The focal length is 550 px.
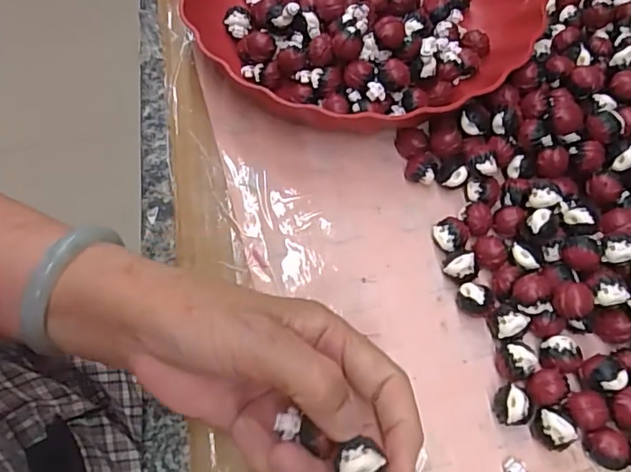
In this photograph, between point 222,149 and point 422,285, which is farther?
point 222,149

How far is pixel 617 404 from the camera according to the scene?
277 millimetres

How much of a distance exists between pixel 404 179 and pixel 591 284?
12.3 cm

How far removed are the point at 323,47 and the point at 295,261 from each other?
0.451 ft

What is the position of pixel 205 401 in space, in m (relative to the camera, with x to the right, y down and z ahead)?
(-0.050, 0.074, 0.248)

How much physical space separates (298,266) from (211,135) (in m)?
0.113

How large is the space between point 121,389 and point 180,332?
0.174 meters

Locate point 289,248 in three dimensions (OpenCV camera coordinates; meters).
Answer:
(-0.016, 0.007, 0.328)

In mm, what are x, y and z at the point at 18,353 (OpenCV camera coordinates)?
(-198, 78, 364)

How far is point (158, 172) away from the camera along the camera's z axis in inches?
14.02

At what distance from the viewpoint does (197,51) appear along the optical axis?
15.15 inches

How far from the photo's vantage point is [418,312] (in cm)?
31.5

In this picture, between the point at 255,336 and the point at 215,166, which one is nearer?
the point at 255,336

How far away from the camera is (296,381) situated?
8.19 inches

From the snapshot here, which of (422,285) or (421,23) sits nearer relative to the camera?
(422,285)

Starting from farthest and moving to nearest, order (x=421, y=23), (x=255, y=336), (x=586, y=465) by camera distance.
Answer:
(x=421, y=23) → (x=586, y=465) → (x=255, y=336)

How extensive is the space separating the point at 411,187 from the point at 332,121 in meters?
0.072

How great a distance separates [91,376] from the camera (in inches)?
14.22

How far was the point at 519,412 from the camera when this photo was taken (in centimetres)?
27.9

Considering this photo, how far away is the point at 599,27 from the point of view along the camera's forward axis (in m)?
0.394

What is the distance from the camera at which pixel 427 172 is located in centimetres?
33.7

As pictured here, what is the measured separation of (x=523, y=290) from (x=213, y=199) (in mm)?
188

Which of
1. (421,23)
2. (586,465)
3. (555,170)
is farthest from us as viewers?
(421,23)
